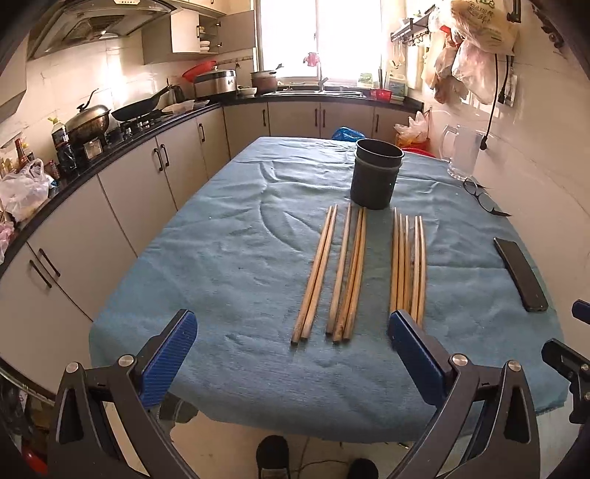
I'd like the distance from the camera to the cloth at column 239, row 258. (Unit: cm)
Roughly 28.3 cm.
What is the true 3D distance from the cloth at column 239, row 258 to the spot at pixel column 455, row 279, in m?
They're about 0.292 m apart.
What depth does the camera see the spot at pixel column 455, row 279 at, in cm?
That's 24.7 cm.
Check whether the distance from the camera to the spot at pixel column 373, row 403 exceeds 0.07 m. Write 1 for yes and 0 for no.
1
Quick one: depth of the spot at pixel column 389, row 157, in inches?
Around 11.6 in.
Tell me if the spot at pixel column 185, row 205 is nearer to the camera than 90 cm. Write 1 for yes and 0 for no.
1
